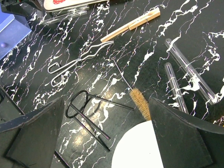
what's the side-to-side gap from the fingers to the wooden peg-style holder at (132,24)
Right by 7.1 centimeters
